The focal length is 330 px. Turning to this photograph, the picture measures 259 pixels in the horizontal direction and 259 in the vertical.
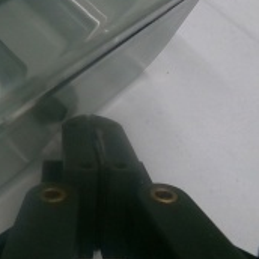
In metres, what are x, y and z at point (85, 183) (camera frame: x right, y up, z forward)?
(-0.011, -0.013, 0.076)

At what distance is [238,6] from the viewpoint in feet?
0.603

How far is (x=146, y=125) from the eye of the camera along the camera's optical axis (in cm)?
12.8

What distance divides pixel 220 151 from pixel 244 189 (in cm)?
1.6

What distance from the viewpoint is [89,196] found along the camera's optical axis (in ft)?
0.252

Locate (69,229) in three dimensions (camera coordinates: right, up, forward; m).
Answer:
(-0.011, -0.019, 0.060)

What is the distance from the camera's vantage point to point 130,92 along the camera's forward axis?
5.21 inches

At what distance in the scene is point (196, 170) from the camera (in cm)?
12.7

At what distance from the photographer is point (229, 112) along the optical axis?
146 mm

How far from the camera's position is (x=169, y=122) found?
0.435ft

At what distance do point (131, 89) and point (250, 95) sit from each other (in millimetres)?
55

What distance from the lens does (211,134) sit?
0.137 m

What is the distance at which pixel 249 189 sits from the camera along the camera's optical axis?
5.18 inches

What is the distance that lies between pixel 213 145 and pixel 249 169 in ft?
0.053

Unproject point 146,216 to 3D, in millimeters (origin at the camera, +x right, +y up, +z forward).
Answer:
(3, -17, 68)

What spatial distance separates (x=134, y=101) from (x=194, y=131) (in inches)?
1.03

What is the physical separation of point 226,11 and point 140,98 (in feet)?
0.259
